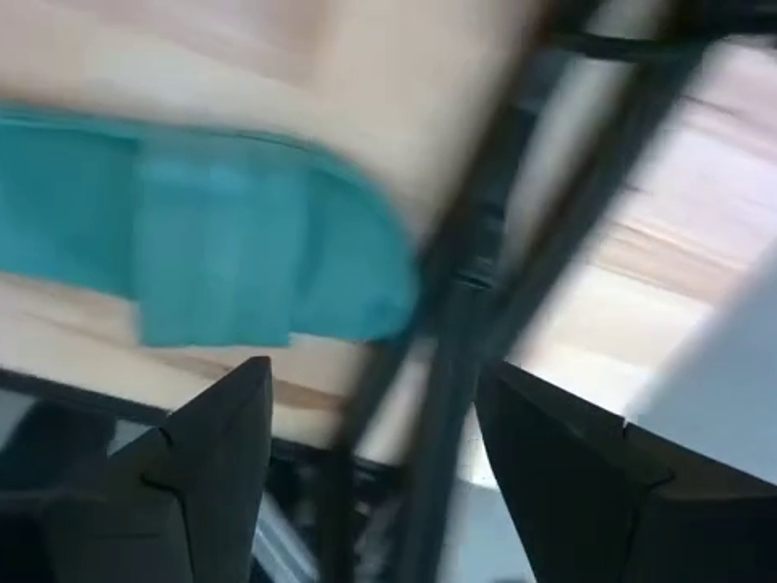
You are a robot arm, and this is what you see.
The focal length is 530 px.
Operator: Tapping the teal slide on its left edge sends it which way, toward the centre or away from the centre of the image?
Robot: toward the centre
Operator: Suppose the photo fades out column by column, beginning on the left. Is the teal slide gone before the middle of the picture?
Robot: yes
